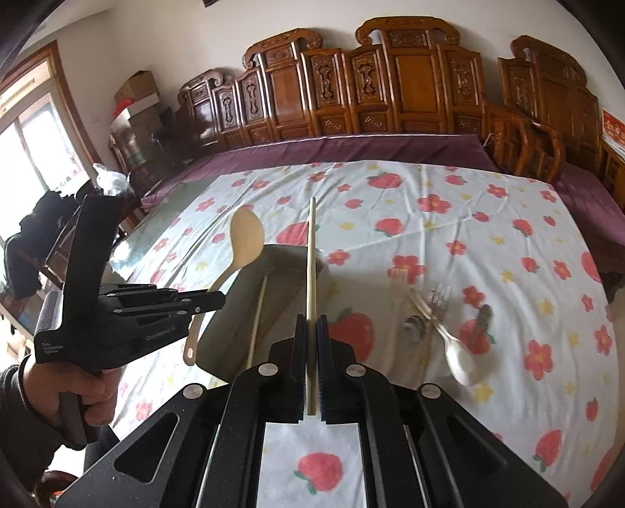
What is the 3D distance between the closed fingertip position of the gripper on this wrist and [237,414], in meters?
0.075

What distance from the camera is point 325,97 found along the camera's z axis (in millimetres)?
1049

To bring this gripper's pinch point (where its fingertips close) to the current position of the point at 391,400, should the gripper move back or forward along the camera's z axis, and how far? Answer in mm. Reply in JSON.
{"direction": "back", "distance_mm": 66}

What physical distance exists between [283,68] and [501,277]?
1402mm

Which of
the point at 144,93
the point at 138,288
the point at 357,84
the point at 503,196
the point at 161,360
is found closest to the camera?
the point at 138,288

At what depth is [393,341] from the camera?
27.0 cm

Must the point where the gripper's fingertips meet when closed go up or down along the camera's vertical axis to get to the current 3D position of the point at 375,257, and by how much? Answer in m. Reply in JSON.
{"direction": "up", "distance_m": 0.046}

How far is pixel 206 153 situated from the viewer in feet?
5.184

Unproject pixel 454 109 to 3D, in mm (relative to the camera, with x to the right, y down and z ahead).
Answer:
(675, -727, 812)

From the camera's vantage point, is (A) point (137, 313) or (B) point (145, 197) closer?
(A) point (137, 313)

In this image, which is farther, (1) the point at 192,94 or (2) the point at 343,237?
(1) the point at 192,94

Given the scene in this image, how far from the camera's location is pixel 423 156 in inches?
30.64

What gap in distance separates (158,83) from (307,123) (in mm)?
1508

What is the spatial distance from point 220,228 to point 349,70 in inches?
41.08

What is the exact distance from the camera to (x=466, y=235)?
0.347 m

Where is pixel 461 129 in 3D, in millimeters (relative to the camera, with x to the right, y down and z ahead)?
(725, -643, 856)

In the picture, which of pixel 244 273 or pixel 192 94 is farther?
pixel 192 94

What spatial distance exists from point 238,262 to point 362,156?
2.637 feet

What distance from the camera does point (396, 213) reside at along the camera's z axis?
1.402ft

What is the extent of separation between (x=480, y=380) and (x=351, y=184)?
1.545ft

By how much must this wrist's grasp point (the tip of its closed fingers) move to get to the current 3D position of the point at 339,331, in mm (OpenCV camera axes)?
(35, 51, 170)

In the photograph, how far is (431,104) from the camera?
33.65 inches

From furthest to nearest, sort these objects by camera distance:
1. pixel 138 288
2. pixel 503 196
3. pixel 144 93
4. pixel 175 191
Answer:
pixel 144 93, pixel 175 191, pixel 503 196, pixel 138 288

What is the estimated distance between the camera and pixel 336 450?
0.649 feet

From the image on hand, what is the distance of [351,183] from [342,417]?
52.9cm

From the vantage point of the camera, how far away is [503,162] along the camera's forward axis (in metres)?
0.606

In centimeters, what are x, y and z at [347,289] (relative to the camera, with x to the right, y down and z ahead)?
(5.1, 3.7, 34.0)
